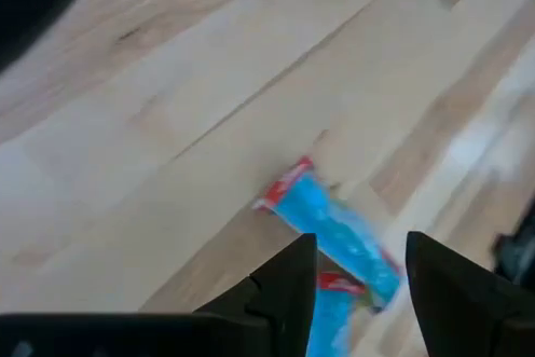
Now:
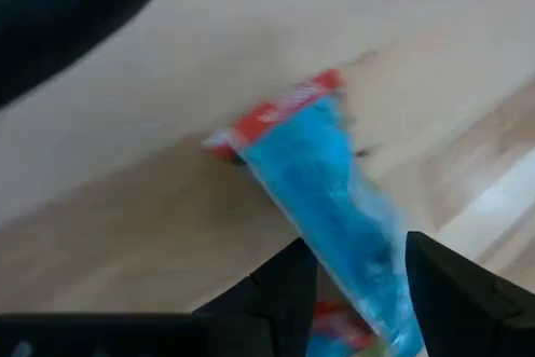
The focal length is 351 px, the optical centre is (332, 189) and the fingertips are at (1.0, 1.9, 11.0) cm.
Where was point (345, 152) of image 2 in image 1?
[323, 197]
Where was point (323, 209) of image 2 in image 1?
[317, 227]
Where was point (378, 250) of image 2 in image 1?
[353, 239]
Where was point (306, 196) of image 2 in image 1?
[308, 222]
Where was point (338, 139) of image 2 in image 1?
[317, 192]
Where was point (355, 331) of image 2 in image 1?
[352, 287]
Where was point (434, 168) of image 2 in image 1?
[382, 179]
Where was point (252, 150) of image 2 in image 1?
[278, 207]
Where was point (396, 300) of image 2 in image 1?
[372, 262]
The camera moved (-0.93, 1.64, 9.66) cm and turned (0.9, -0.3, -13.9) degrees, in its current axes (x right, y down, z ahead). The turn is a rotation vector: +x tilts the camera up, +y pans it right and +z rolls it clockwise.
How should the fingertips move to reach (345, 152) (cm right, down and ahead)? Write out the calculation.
In image 1: (323, 197)
Lens distortion: small
Corrected for the turn = (323, 197) rotated by (-0.9, 0.3, 13.9) degrees = (322, 200)
Parallax in y = 200 - 152 = 48 px
Pixels from centre = 200 - 189 = 11 px
Depth = (focal length * move down - pixels from centre * move ahead) / parallax = (351 * 1.64 - 11 * 9.66) / 48 = (575.64 - 106.26) / 48 = 469.38 / 48 = 9.8 cm
Right of the camera = (x - centre x) * depth / focal length = (345 - 332) * 9.8 / 351 = 0.4 cm
Down from the camera = (y - centre y) * depth / focal length = (152 - 189) * 9.8 / 351 = -1.0 cm
From the fingertips = (right, down, depth) - fingertips = (0.4, -1.0, 9.8) - (1.0, 1.9, 11.0) = (-0.6, -2.9, -1.2) cm
Between the fingers? no
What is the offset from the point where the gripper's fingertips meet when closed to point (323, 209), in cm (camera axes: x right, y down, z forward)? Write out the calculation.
In image 1: (317, 227)
Lens distortion: small
Corrected for the turn = (317, 227) rotated by (-0.9, 0.3, 13.9) degrees = (309, 228)
Parallax in y = 228 - 209 = 19 px
Pixels from centre = 228 - 189 = 39 px
Depth = (focal length * move down - pixels from centre * move ahead) / parallax = (351 * 1.64 - 39 * 9.66) / 19 = (575.64 - 376.74) / 19 = 198.9 / 19 = 10.5 cm
Right of the camera = (x - centre x) * depth / focal length = (323 - 332) * 10.5 / 351 = -0.3 cm
Down from the camera = (y - centre y) * depth / focal length = (209 - 189) * 10.5 / 351 = 0.6 cm
From the fingertips = (right, down, depth) - fingertips = (-0.3, 0.6, 10.5) - (1.0, 1.9, 11.0) = (-1.3, -1.3, -0.5) cm
Between the fingers? maybe
